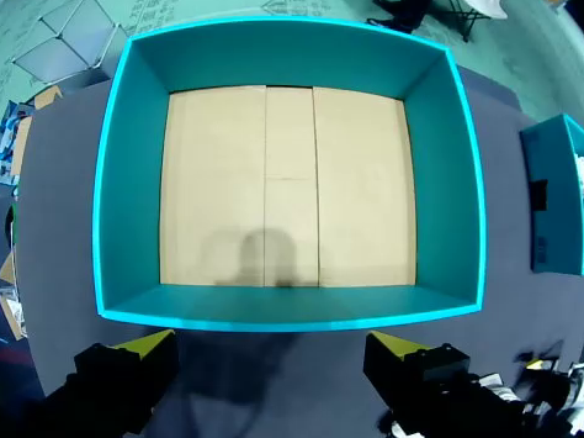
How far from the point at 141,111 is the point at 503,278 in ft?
2.036

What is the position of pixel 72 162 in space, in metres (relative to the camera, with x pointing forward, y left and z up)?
(0.321, 0.372, 0.108)

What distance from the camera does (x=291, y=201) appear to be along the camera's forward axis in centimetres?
33.0

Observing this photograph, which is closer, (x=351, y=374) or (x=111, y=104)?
(x=111, y=104)

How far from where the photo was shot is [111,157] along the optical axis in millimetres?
201

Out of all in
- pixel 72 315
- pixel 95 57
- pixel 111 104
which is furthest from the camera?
pixel 95 57

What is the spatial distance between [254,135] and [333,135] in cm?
10.5

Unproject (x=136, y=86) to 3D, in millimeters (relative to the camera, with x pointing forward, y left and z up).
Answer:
(230, 173, 155)

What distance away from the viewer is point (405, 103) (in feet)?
1.131

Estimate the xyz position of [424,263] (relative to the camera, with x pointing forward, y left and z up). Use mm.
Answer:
(316, -179, -56)

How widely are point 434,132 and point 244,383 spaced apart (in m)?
0.426

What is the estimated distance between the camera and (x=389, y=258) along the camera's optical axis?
33.3 centimetres

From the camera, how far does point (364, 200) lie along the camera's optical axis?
33.6 centimetres

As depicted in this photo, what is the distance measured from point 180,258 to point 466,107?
0.387m

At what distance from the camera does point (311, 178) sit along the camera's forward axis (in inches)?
13.14

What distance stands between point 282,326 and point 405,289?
190 mm

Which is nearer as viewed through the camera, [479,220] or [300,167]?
[479,220]

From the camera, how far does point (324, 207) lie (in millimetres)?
332

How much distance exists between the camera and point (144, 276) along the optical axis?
0.265 metres

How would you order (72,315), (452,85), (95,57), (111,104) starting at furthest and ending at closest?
1. (95,57)
2. (72,315)
3. (452,85)
4. (111,104)

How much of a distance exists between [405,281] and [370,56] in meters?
0.300

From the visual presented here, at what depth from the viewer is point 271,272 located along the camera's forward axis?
32.1 centimetres
